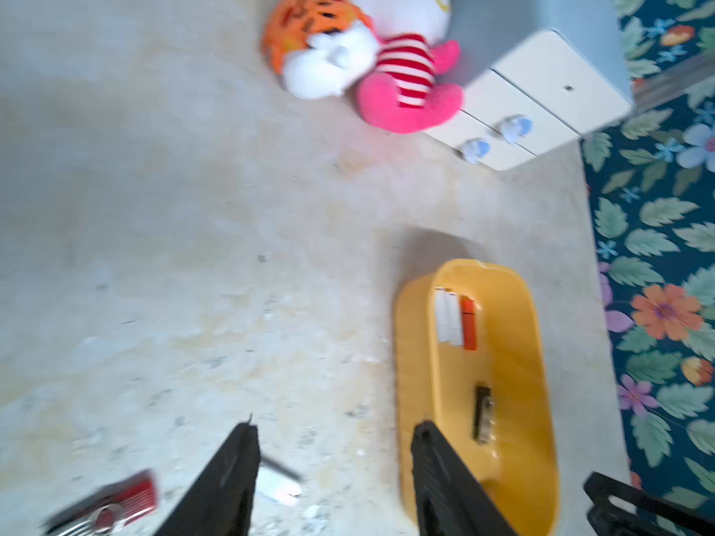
<question>sideways + vertical offset from gripper axis to the red drive at 124,502
Options: left 13.7 cm; down 13.8 cm | left 13.7 cm; up 13.8 cm | right 13.7 cm; up 13.8 cm | right 13.7 cm; down 13.8 cm</question>
<answer>left 13.7 cm; down 13.8 cm</answer>
<question>What distance along the pointing axis separates the jaws from the red drive at 124,502?
Options: 5.5 cm | 2.7 cm</question>
<answer>5.5 cm</answer>
